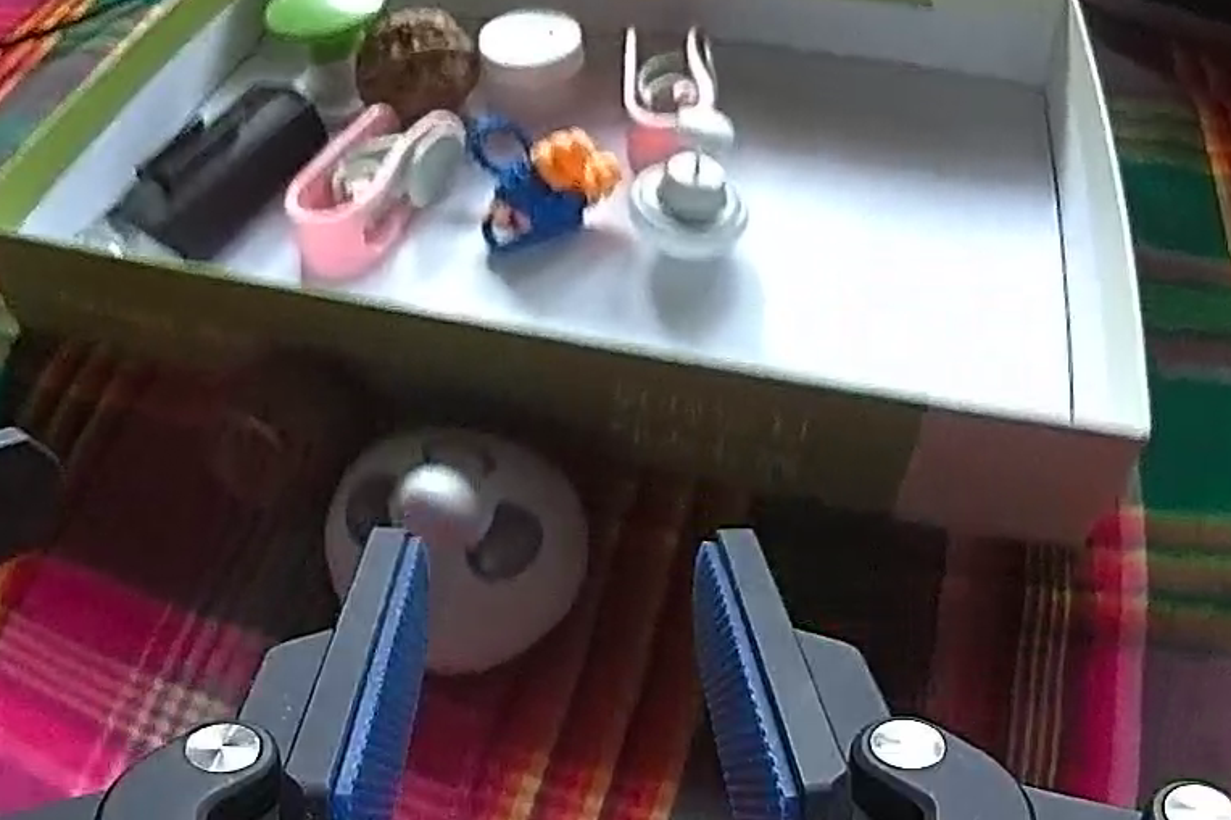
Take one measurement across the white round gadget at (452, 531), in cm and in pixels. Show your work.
True size ≈ 4.4 cm
Endpoints: (361, 452), (559, 623)
Apparent size = √((559 − 361)² + (623 − 452)²) = 262 px
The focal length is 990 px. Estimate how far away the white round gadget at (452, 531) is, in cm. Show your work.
Depth = focal length × true size / apparent size = 990 × 4.4 / 262 = 16.6 cm
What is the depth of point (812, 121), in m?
0.244
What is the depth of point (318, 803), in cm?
7.4
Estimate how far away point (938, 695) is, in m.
0.144
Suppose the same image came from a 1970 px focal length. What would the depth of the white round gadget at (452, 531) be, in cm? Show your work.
Depth = focal length × true size / apparent size = 1970 × 4.4 / 262 = 33.1 cm
